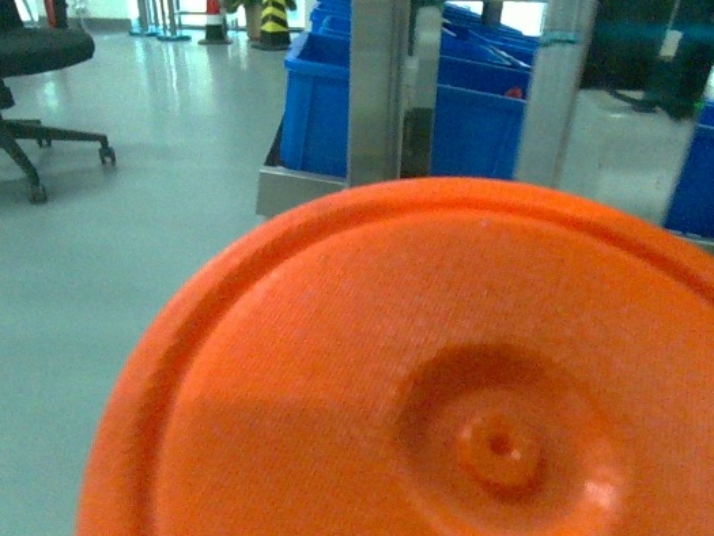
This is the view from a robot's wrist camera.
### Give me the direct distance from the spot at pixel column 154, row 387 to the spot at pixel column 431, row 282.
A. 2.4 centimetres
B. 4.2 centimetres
B

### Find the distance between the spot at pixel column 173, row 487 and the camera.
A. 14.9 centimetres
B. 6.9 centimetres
B

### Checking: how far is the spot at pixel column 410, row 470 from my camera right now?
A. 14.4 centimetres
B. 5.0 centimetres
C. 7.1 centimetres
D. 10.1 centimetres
C

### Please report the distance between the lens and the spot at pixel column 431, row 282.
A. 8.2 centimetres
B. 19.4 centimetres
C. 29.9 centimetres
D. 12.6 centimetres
A

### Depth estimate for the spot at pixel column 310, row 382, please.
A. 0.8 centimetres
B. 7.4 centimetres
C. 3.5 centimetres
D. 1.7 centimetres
B

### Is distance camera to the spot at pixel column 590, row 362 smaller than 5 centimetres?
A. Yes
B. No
B

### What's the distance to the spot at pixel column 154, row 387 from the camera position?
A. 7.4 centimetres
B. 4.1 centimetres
A

